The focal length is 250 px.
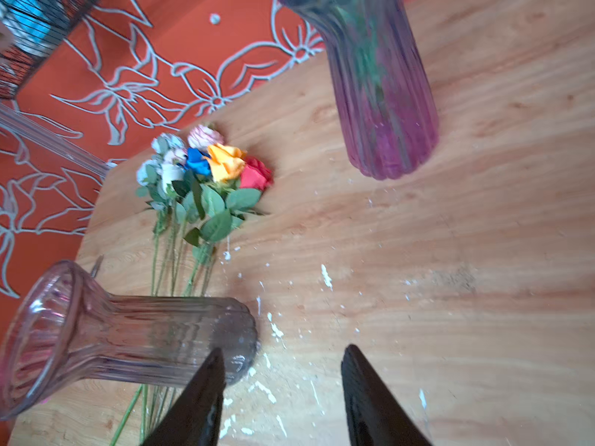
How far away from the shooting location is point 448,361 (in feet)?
0.77

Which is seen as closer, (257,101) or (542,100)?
(542,100)

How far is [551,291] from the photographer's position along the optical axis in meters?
0.22

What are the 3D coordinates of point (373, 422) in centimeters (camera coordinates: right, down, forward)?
(2.0, 4.9, 6.8)

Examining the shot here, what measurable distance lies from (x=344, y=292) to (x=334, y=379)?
8.4cm

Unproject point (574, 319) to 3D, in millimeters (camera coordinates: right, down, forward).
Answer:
(215, 70, 209)

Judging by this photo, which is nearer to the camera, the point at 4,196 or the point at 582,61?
the point at 582,61

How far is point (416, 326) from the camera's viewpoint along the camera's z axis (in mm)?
254

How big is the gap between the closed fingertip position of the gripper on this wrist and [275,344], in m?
0.24

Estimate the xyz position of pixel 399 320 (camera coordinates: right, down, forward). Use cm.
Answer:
(10.3, 9.2, 26.2)

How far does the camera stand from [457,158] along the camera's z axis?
0.961 feet

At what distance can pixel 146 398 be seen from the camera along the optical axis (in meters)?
0.38

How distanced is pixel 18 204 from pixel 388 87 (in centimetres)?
90.2

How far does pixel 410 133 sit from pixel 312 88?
0.837ft

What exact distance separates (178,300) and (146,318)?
42mm

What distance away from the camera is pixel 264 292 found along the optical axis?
34.7 cm

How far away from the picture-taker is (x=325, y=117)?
41.3 cm

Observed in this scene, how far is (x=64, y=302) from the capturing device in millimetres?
207

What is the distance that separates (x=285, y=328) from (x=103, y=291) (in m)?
0.20

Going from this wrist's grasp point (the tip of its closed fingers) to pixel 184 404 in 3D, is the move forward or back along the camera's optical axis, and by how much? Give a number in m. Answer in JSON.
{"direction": "back", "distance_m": 0.029}

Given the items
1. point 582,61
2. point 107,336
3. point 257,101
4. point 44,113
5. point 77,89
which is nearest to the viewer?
point 107,336

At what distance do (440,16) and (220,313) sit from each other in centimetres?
49.9

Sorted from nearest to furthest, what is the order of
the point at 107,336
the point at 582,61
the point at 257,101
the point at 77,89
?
the point at 107,336, the point at 582,61, the point at 257,101, the point at 77,89

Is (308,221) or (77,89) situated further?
(77,89)

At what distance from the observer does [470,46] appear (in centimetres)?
33.5

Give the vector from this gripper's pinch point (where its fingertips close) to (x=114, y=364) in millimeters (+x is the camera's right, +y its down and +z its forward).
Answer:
(-140, 58, 100)

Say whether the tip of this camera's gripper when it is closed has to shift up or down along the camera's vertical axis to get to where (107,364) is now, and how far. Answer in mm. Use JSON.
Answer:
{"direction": "down", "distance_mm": 56}
